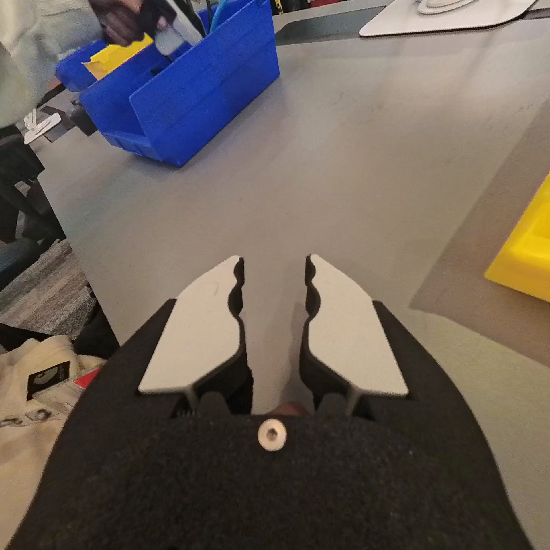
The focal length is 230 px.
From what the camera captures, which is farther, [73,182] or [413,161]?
[73,182]

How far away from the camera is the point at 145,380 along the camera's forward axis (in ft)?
0.208

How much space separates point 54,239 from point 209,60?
1.216 meters

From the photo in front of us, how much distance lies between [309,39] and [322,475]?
67.4cm

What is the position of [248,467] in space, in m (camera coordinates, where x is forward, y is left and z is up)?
(0.045, 0.005, -0.037)

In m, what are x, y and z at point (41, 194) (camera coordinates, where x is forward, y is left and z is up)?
(1.063, 1.075, 0.370)

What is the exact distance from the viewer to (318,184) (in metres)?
0.246

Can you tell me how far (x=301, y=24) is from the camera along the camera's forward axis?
0.535 meters

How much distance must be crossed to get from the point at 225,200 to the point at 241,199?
0.076ft

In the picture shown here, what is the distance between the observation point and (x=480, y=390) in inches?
4.90

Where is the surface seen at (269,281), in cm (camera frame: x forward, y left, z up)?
(20.4, 0.5, -0.5)

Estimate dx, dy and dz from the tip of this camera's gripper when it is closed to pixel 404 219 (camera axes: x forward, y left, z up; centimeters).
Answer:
(4.9, -10.9, 3.6)

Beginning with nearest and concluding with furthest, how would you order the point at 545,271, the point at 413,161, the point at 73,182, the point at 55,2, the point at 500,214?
1. the point at 545,271
2. the point at 500,214
3. the point at 413,161
4. the point at 55,2
5. the point at 73,182

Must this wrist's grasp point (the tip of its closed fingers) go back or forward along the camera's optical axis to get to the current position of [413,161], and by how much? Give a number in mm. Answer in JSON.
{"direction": "forward", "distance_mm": 78}

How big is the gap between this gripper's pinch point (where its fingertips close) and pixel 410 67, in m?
0.357

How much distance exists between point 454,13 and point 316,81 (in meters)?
0.204

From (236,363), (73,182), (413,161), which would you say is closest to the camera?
(236,363)

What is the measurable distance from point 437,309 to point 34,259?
0.512 m

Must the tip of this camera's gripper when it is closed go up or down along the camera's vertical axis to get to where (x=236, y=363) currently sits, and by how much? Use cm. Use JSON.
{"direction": "down", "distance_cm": 3.7}

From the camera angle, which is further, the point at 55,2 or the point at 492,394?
the point at 55,2

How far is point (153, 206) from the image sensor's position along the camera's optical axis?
331 millimetres

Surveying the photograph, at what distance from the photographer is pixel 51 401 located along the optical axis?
22.4 cm

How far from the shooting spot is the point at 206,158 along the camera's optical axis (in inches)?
13.97

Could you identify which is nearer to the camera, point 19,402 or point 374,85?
point 19,402

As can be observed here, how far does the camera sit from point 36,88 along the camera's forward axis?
316mm

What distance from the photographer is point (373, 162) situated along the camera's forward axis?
0.237m

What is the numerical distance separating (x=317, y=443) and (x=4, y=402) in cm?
33.5
